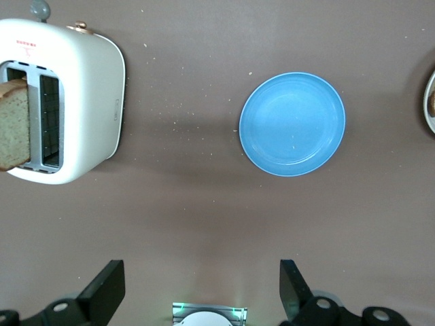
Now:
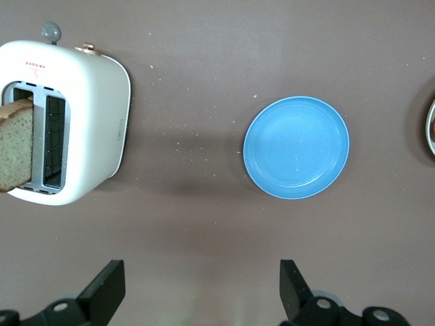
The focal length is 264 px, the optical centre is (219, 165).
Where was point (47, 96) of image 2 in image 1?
[41, 76]
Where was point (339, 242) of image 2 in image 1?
[336, 218]
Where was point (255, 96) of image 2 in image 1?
[250, 73]
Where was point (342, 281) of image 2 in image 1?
[339, 256]
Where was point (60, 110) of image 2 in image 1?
[55, 90]
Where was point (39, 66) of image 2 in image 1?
[30, 44]
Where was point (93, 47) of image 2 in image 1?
[85, 25]
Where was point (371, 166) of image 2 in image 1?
[368, 142]
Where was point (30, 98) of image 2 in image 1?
[24, 78]
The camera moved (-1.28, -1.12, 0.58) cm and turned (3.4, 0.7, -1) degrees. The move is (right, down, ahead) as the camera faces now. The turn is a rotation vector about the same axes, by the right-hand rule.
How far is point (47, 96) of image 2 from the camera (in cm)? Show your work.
Match in image 1: (41, 76)
Lens distortion: small
With the camera's turn undone = (41, 76) rotated by (-3.4, -0.7, 1) degrees = (41, 89)
Shift in y = 89 − 96 = -7 px, too small to triangulate
Depth by eye ≈ 34.1 cm
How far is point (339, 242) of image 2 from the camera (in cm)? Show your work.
Match in image 1: (336, 218)
Lens distortion: small
With the camera's turn undone = (336, 218) rotated by (-3.4, -0.7, 1) degrees = (333, 236)
Shift in x = 333 − 339 = -6 px, too small to triangulate
Depth by eye ≈ 57.6 cm
